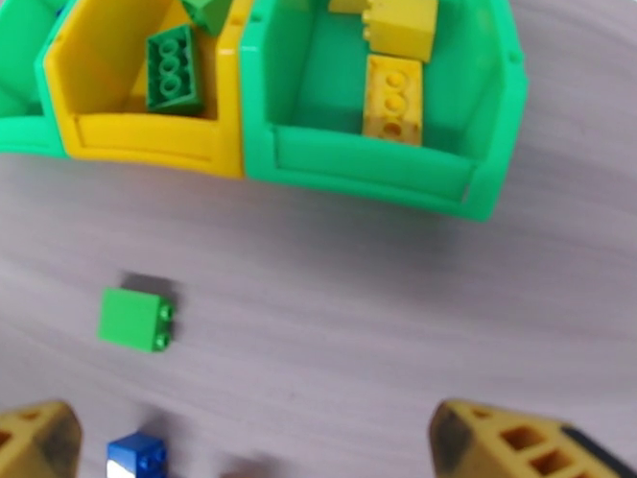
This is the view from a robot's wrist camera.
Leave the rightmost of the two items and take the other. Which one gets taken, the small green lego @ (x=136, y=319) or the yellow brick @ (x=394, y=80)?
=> the small green lego
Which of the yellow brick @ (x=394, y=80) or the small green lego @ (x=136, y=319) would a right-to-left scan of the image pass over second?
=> the small green lego
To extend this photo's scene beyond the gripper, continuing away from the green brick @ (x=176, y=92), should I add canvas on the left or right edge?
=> right
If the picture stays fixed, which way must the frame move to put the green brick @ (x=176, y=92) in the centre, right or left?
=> left
